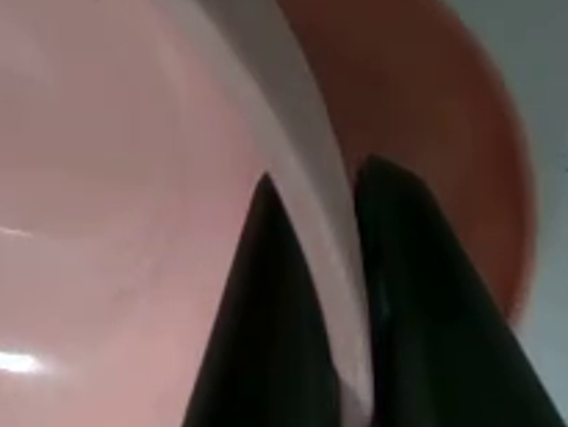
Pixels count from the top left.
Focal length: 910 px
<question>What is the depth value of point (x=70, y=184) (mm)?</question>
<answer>151 mm</answer>
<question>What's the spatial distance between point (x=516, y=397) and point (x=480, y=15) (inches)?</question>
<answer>5.8 in</answer>
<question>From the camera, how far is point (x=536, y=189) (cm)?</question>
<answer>19.4 cm</answer>
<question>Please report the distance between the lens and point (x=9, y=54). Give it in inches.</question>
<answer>5.6 in</answer>
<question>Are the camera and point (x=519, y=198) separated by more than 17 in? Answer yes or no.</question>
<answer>No</answer>
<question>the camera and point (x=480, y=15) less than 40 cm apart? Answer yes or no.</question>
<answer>Yes</answer>
